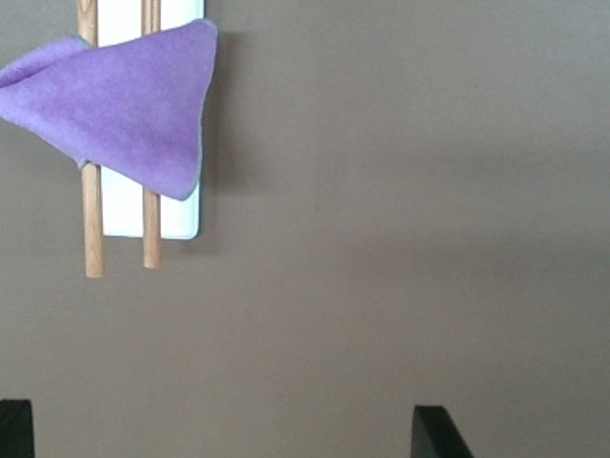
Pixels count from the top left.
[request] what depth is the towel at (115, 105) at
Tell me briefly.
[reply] It's about 44.7 centimetres away.
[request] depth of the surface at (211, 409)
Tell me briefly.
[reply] The depth is 65.8 centimetres.
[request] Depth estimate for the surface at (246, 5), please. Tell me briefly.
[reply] Approximately 56.5 centimetres.
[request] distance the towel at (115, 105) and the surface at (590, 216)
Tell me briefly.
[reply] It comes to 44.4 centimetres.
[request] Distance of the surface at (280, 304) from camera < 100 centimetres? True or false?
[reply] True
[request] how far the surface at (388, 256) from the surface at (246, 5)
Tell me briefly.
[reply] Roughly 26.8 centimetres.
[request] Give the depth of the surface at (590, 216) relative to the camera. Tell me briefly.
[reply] Somewhere near 61.7 centimetres.
